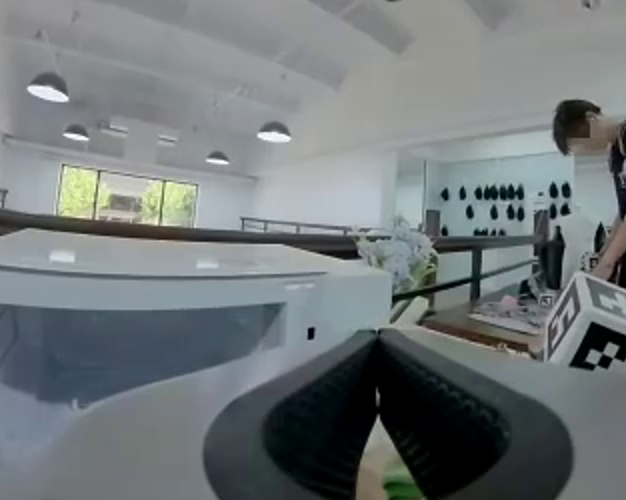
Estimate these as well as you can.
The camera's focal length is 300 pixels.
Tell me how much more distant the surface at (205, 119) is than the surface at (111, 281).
5.24 m
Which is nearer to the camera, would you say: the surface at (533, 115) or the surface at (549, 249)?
The surface at (549, 249)
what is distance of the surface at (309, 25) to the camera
3.19 m
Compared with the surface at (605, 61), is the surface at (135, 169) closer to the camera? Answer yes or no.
No
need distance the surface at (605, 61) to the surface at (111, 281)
3.75 m
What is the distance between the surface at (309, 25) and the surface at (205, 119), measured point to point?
3.07 m
